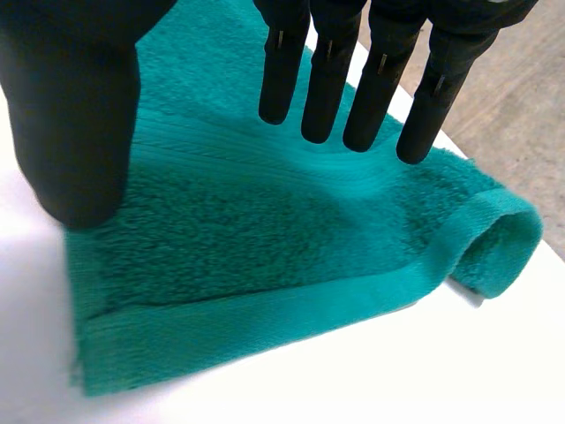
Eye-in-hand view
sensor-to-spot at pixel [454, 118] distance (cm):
66.4
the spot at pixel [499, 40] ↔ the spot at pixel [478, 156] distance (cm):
20.5
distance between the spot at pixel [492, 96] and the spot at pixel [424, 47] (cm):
17.1
